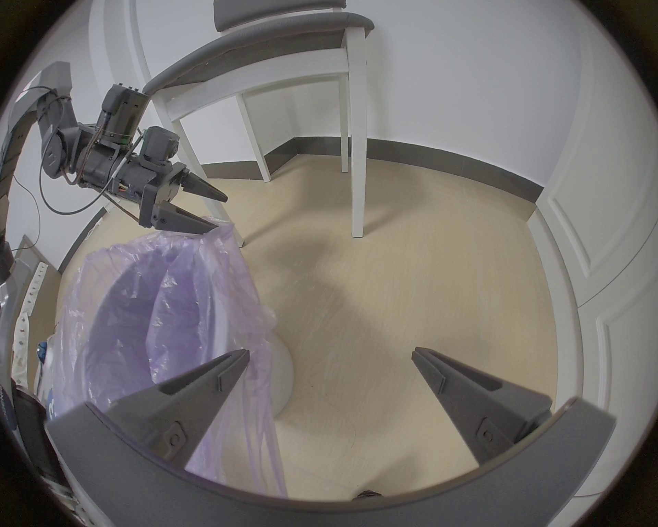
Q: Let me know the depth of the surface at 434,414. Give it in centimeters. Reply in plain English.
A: The depth of the surface at 434,414 is 20.8 centimeters.
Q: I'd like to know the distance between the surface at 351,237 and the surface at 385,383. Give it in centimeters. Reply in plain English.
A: The distance of the surface at 351,237 from the surface at 385,383 is about 33.5 centimeters.
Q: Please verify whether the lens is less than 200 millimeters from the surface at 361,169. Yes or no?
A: no
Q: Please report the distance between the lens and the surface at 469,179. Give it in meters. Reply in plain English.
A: The range from the camera to the surface at 469,179 is 0.593 meters.
